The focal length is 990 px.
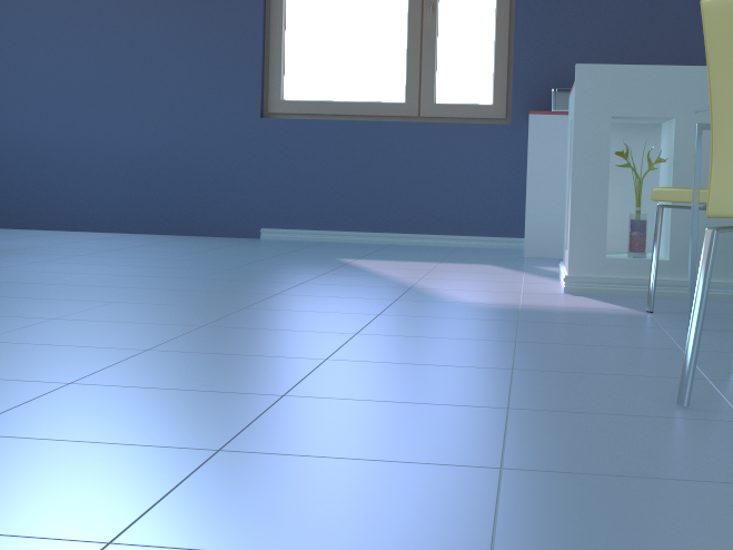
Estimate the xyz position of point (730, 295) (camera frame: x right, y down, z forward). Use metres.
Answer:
(1.25, 0.07, 3.33)

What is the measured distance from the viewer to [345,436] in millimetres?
1468

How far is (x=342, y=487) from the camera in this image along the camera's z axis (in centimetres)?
123

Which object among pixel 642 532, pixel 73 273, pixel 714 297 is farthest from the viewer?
pixel 73 273

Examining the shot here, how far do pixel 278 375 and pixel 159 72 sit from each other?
14.3 ft

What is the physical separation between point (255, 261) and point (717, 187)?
293 centimetres

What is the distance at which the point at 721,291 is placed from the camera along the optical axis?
11.0ft

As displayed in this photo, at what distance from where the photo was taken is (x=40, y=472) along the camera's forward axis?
4.18ft

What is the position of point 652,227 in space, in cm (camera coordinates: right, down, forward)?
(109, -18, 372)

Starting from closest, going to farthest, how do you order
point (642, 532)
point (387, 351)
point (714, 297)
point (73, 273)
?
1. point (642, 532)
2. point (387, 351)
3. point (714, 297)
4. point (73, 273)

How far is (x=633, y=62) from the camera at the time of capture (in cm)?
543

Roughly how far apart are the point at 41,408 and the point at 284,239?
14.0 ft

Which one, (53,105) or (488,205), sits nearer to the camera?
(488,205)

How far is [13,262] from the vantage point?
403 cm

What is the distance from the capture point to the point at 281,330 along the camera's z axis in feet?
8.06

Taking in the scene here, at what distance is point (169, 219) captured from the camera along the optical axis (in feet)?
19.6

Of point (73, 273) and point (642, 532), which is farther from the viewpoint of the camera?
point (73, 273)

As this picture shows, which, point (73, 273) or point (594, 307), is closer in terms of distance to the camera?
point (594, 307)

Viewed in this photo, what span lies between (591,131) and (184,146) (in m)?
3.16

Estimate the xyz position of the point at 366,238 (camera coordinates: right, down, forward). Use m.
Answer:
(0.00, -0.21, 5.77)

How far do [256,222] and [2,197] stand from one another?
5.22 ft

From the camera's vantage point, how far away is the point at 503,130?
5.58 metres

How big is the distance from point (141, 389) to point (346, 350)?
0.56 meters
